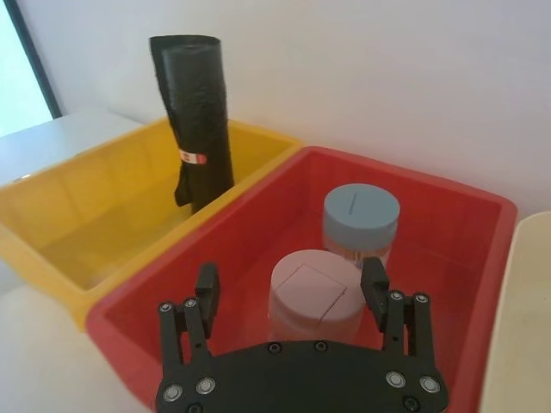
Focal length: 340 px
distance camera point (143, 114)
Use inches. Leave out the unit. 21.9
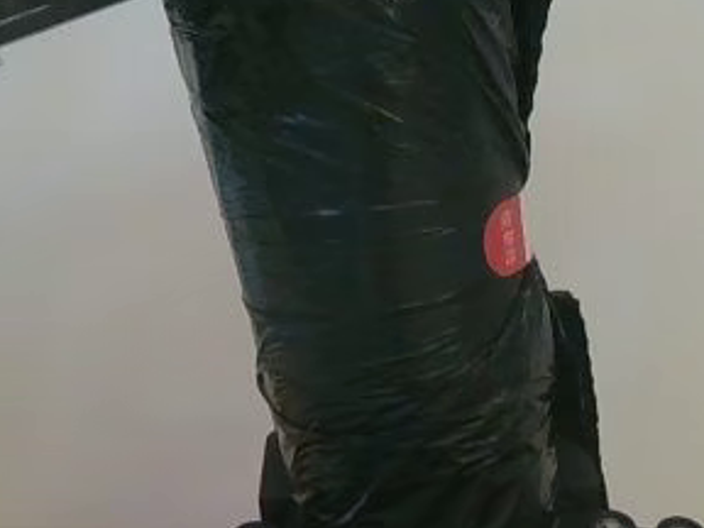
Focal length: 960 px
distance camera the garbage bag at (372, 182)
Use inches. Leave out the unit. 4.8
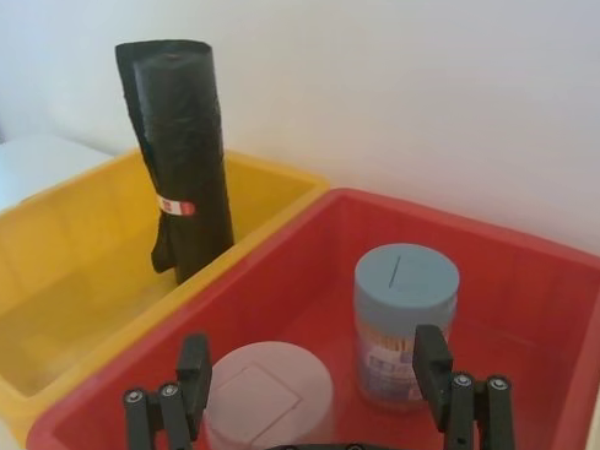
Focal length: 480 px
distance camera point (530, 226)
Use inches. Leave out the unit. 12.1
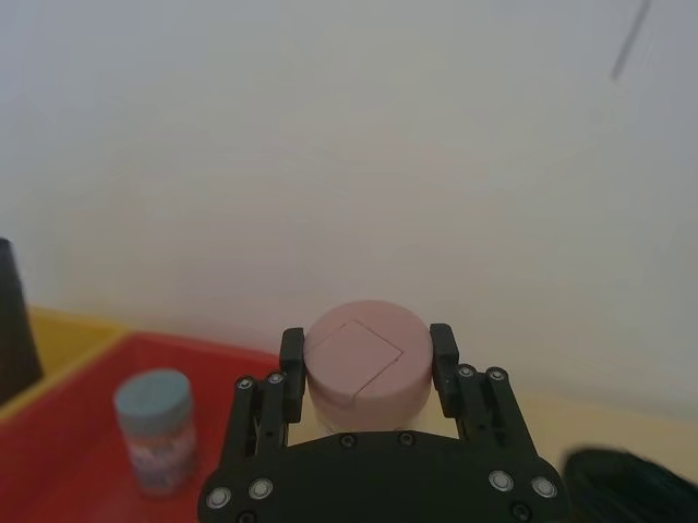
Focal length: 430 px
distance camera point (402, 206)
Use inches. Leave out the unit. 12.9
